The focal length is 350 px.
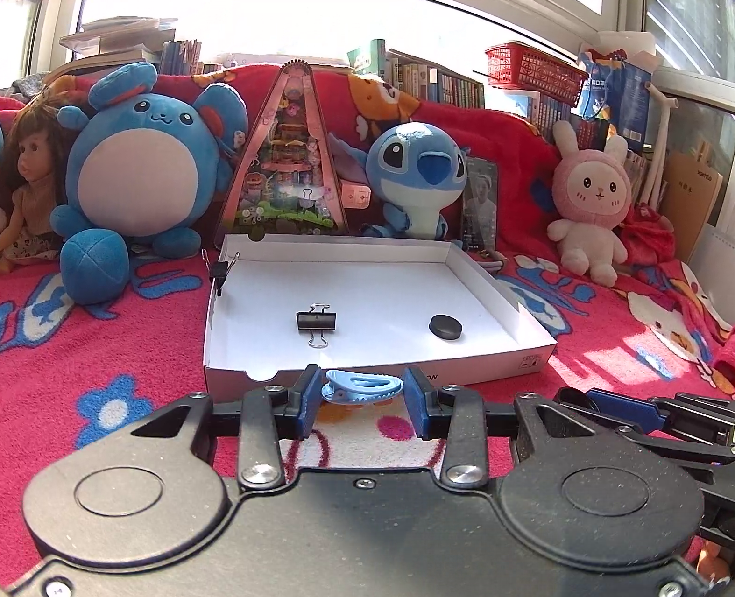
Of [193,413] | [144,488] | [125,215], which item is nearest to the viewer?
[144,488]

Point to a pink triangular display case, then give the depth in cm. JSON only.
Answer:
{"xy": [288, 158], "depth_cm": 40.1}

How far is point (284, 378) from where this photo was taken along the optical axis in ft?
0.707

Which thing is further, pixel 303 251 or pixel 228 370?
pixel 303 251

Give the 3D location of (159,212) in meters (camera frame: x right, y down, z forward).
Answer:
(-0.236, -0.097, 0.337)

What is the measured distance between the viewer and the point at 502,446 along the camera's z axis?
228 mm

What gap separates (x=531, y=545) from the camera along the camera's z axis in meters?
0.040

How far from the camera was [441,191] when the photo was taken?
443 mm

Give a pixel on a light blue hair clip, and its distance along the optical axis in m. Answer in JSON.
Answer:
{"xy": [363, 385], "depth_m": 0.146}

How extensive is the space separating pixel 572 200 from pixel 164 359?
654 millimetres

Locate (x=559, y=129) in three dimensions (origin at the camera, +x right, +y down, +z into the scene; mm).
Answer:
(386, -335, 563)

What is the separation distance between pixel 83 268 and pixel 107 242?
3.6cm

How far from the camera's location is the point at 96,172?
27.2 centimetres

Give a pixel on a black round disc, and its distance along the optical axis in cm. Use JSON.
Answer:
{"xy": [445, 327], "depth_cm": 33.3}

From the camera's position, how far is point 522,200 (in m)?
0.592

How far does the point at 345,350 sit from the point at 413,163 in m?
0.260

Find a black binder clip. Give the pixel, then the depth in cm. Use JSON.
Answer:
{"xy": [317, 321], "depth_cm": 30.0}

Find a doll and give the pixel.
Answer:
(29, 181)

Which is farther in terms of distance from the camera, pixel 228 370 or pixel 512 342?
pixel 512 342

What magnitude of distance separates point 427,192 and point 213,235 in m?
0.285

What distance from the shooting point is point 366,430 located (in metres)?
0.226

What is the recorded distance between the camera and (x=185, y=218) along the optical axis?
37.0 centimetres

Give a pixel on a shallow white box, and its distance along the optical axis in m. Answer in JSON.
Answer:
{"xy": [531, 331], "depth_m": 0.327}
